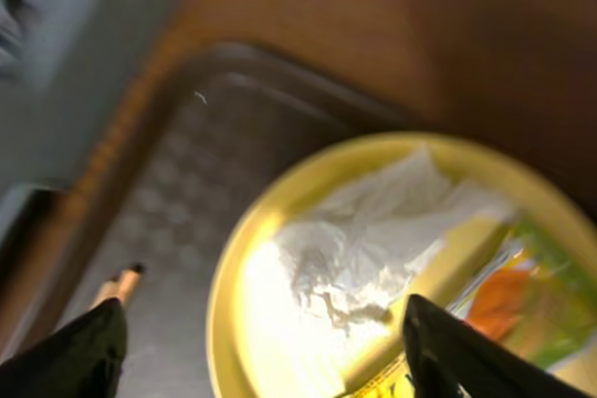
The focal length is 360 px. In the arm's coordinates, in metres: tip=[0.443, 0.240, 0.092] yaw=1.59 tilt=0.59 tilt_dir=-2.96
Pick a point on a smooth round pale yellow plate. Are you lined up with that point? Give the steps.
Smooth round pale yellow plate: at (365, 154)
Spot straight below the gripper: (275, 295)
Gap right in the picture: about 0.043 m
Gap up in the picture: about 0.068 m
Picture right, in the arm's axes = (cos(yaw), sin(yaw)) = (cos(1.59), sin(1.59)) = (-0.019, 1.000)
Picture up, in the arm's axes = (-sin(yaw), cos(yaw)) = (-1.000, -0.019)
Move = gap right * picture right + gap up * picture up = 0.043 * (-0.019, 1.000) + 0.068 * (-1.000, -0.019) = (-0.069, 0.042) m
New position = tip + move = (0.443, 0.240) + (-0.069, 0.042) = (0.374, 0.282) m
Length of the move = sqrt((-0.069)^2 + 0.042^2) = 0.081 m
Lined up (within 0.02 m)? 0.081 >= 0.02, so no
